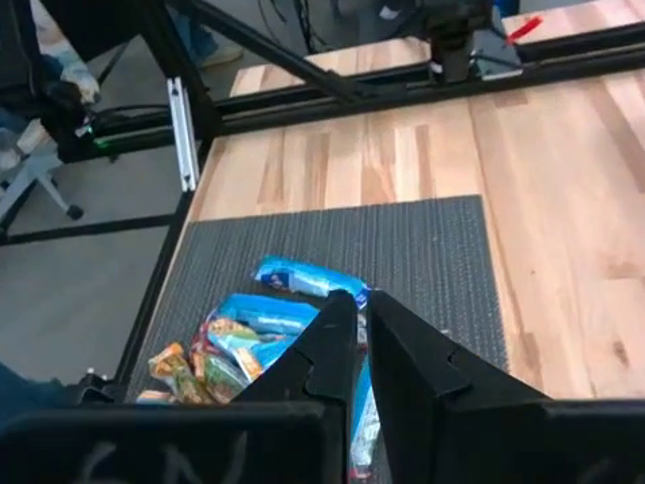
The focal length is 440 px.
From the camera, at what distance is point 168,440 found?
1.36 inches

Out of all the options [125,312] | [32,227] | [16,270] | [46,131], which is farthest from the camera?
[32,227]

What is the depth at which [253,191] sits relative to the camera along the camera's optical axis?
0.574 meters

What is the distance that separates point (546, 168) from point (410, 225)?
0.163m

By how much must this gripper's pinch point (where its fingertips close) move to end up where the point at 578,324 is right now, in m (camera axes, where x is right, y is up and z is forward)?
(0.205, -0.052, 0.256)

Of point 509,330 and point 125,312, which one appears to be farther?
point 125,312

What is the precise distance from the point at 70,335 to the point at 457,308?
1641 mm

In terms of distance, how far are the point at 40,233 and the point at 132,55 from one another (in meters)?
1.636

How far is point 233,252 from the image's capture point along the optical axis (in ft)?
1.690

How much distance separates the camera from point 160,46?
1.820 ft

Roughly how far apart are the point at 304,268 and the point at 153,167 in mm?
1974

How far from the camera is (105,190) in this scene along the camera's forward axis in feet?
7.093

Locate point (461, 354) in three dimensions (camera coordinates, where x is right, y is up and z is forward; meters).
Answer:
(0.023, -0.019, 0.073)

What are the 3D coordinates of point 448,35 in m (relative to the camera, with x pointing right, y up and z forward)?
(0.155, 0.255, 0.536)

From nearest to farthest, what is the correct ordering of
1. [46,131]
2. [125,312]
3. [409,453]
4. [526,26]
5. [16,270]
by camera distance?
[409,453] < [526,26] < [46,131] < [125,312] < [16,270]

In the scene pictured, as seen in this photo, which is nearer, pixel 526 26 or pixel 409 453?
pixel 409 453

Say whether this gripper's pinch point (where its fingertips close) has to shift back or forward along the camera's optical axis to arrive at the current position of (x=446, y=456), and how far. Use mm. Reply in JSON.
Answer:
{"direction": "back", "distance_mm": 50}

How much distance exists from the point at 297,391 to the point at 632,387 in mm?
368

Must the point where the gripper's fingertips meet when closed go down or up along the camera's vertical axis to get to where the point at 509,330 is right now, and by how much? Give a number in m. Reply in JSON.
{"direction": "down", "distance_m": 0.058}

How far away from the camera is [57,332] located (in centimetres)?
164.6

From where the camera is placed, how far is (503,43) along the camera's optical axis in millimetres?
569

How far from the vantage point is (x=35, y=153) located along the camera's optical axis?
7.059 ft

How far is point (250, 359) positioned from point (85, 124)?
1.867 ft

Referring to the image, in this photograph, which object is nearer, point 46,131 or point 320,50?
point 46,131

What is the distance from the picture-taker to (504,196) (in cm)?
46.8

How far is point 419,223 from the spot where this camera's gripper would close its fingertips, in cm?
37.9

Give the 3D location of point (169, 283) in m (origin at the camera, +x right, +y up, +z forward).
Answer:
(-0.177, -0.047, 0.511)
